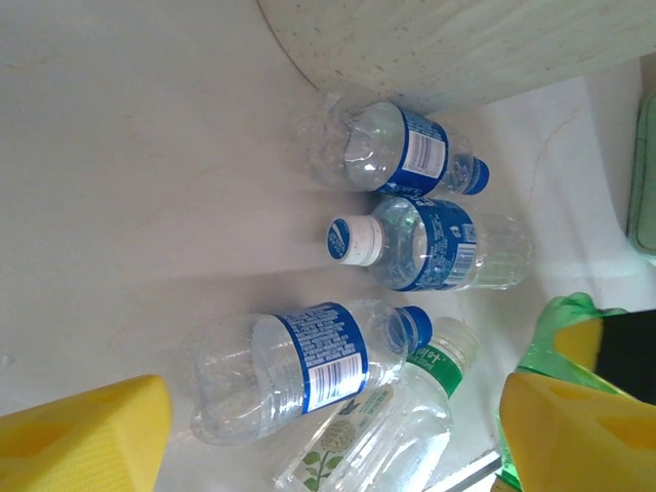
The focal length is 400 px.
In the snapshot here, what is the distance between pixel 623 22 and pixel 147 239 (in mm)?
237

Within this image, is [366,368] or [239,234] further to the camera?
[239,234]

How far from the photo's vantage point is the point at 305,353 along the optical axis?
0.199 m

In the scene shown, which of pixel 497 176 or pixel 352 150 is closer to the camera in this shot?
pixel 352 150

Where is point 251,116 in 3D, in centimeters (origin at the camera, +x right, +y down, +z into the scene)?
(-4.8, -8.0, 25.0)

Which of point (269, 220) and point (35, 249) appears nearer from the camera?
point (35, 249)

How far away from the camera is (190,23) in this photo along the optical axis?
9.13 inches

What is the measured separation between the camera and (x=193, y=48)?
232 mm

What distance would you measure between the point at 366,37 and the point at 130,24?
127mm

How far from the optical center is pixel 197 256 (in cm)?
22.8

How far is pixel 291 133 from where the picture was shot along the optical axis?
0.866 feet

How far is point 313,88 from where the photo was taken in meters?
0.274

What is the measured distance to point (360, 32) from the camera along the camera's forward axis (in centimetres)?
21.4

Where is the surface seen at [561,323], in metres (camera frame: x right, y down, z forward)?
(0.165, 0.055, 0.283)

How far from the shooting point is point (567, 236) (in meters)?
0.444

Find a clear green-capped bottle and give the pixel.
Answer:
(395, 420)

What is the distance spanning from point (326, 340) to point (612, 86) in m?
0.552

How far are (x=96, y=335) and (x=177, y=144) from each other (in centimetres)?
11.0
